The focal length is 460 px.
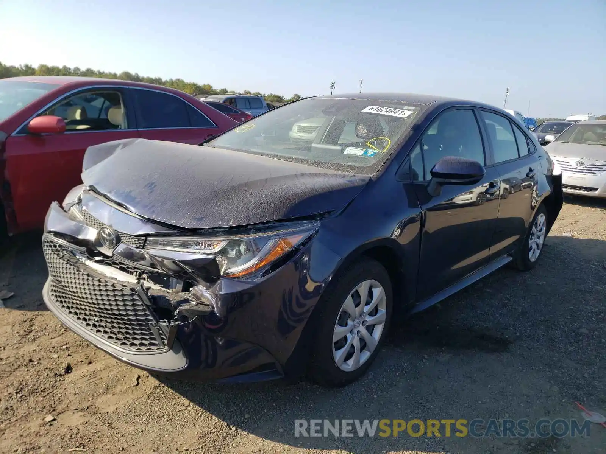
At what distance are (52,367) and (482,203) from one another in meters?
3.07

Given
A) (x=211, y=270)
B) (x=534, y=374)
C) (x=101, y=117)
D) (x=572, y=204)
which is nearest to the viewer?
(x=211, y=270)

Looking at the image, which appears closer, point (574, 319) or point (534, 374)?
point (534, 374)

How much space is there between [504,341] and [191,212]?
252 centimetres

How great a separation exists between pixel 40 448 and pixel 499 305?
3473mm

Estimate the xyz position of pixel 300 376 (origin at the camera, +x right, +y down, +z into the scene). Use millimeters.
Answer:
(-14, 760, 2342)

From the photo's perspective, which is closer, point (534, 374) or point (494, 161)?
point (534, 374)

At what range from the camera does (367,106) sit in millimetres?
3387

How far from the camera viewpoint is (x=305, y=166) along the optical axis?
280 centimetres

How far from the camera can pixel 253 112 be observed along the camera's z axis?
20.0 metres

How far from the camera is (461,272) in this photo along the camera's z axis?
347 centimetres

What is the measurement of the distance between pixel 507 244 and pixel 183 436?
320cm

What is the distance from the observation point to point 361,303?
101 inches

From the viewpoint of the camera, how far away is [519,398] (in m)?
2.73

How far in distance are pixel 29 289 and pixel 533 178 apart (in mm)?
4466

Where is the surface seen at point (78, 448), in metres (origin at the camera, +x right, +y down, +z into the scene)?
(-1.02, 1.00, 2.09)

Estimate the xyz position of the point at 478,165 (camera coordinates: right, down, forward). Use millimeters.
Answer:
(1086, -384, 2863)

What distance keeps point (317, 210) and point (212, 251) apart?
55cm

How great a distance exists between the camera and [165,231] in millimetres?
2137

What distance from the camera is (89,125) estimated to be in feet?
14.9

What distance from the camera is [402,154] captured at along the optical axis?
284 centimetres

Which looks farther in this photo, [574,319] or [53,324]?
[574,319]

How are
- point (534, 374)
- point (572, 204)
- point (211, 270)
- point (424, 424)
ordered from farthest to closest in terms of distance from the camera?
point (572, 204) > point (534, 374) > point (424, 424) > point (211, 270)
